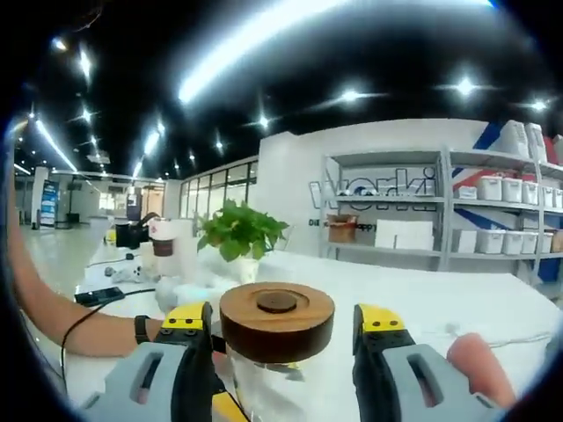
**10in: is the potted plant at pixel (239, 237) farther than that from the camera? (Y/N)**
Y

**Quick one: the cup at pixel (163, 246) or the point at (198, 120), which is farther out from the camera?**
Depth comparison of the point at (198, 120) and the cup at pixel (163, 246): the farther is the point at (198, 120).

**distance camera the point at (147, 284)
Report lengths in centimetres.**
From where the picture was taken, the point at (147, 284) is about 43.8cm away.

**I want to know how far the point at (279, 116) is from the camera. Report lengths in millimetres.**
The distance from the camera to the point at (279, 116) is 3004mm.

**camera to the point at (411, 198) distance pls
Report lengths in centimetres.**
The estimated depth of the point at (411, 198) from the camera is 161.3cm.

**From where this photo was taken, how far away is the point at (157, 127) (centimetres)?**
In camera coordinates, the point at (157, 127) has a depth of 284.4cm.

